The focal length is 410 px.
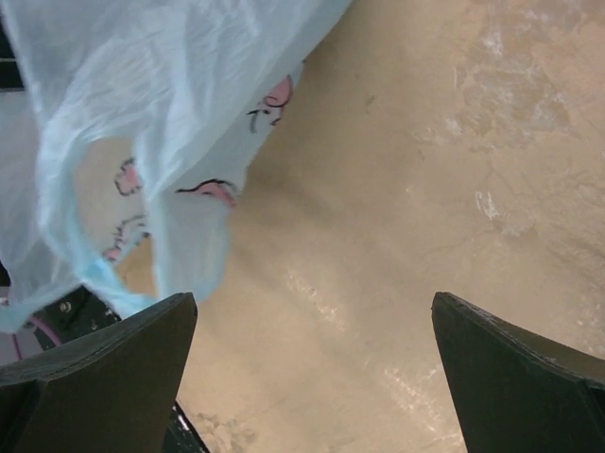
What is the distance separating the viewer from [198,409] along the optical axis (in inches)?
16.87

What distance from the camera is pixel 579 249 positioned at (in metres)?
0.281

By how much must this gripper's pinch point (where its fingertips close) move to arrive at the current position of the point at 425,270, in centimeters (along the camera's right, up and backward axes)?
(9.7, -0.8, -18.4)

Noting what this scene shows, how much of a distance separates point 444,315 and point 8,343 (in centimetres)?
67.2

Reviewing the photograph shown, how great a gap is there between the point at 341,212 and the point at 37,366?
1.011 feet

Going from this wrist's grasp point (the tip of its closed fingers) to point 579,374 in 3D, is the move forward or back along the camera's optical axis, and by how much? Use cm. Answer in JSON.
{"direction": "back", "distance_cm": 7.6}

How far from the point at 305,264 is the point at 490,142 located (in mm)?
189

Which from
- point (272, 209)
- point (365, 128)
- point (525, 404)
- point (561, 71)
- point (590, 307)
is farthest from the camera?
point (272, 209)

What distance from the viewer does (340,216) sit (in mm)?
372

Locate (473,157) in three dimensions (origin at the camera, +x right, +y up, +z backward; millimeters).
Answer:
(136, 55, -322)

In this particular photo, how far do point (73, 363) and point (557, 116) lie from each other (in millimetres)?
335

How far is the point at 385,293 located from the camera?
34.5cm

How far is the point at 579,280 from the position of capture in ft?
0.915

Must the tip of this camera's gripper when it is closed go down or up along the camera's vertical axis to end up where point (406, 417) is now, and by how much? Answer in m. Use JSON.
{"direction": "down", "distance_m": 0.127}

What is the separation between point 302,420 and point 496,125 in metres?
0.304

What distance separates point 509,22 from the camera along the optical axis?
31.8 cm

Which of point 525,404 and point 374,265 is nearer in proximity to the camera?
point 525,404

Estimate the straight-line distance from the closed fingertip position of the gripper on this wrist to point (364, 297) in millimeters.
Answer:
215

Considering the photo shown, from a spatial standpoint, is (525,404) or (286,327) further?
(286,327)

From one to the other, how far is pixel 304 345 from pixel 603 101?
306 millimetres

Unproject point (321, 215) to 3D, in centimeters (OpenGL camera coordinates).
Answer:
(1.8, 1.0, -38.2)

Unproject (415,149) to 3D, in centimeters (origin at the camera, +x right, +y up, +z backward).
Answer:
(9.6, 6.5, -34.5)

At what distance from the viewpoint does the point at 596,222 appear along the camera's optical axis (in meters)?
0.277

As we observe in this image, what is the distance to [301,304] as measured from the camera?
0.383 m

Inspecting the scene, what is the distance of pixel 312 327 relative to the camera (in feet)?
1.230

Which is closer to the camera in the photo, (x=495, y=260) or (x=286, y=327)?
(x=495, y=260)

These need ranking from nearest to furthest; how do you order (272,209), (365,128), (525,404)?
(525,404) → (365,128) → (272,209)
